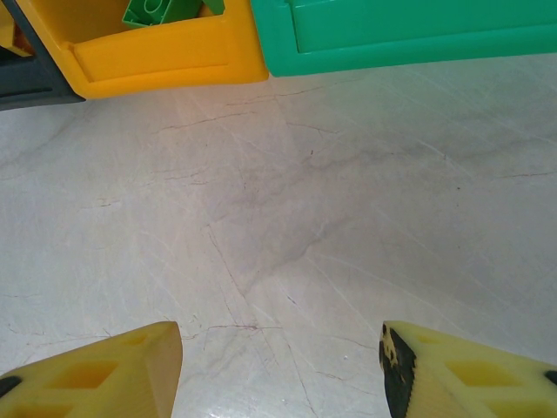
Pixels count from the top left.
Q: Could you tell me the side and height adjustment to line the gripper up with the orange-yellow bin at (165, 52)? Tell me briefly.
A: Approximately 5.5 centimeters to the left and 6.8 centimeters up.
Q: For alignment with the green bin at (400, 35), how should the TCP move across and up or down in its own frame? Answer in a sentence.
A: Move the gripper 4.5 centimeters to the right and 7.5 centimeters up.
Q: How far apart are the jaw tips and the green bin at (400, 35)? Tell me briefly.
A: Looks like 11.3 centimeters.
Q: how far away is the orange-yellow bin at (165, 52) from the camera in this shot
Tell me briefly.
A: Depth: 16.6 centimeters.
